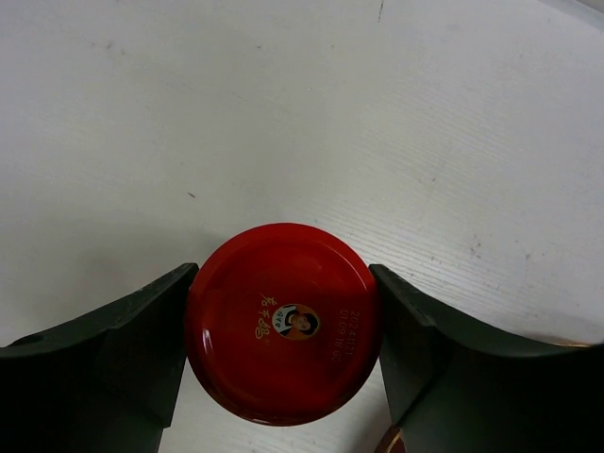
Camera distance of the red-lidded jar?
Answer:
11.9 cm
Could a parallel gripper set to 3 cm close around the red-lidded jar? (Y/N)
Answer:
N
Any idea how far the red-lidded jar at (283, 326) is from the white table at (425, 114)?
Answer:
22.0 cm
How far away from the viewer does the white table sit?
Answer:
27.5 cm
